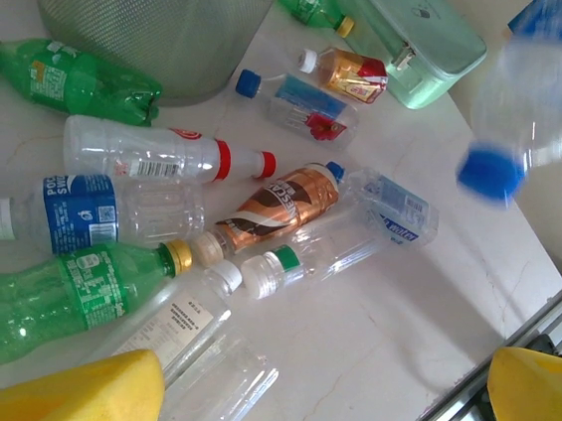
Q1. Would moving the gripper to the right take it toward the green bottle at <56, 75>?
A1. no

Q2. Would the green label at <95, 283> need to be nudged right or left to be horizontally centred in the image?
A2. right

Q3. The blue cap at <249, 82> is fixed. To meet it, should the green label at <95, 283> go farther from the camera or closer to the camera? Reply with one of those two words.
A3. farther

